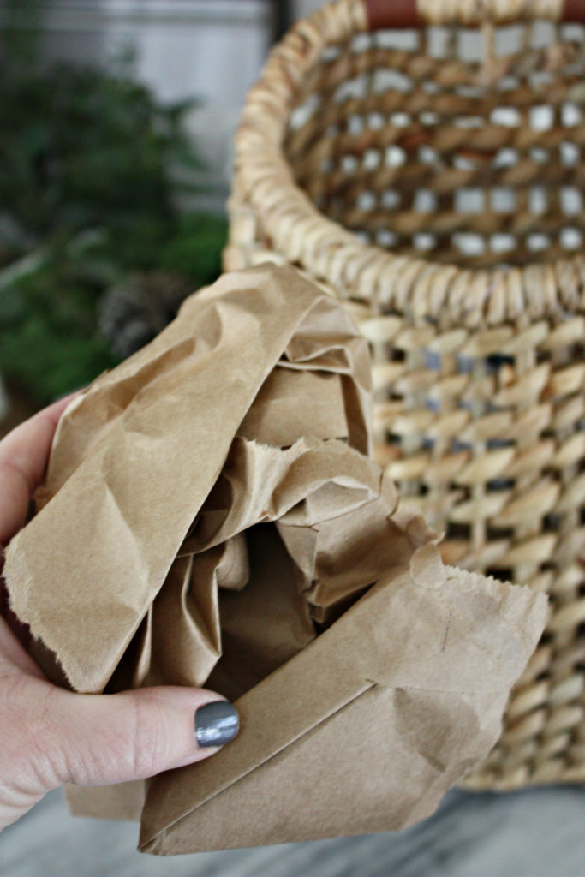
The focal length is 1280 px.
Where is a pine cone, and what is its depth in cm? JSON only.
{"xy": [140, 309], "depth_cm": 79.1}
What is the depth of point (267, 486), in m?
0.368
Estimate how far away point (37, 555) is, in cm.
36.2
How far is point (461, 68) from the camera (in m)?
0.707
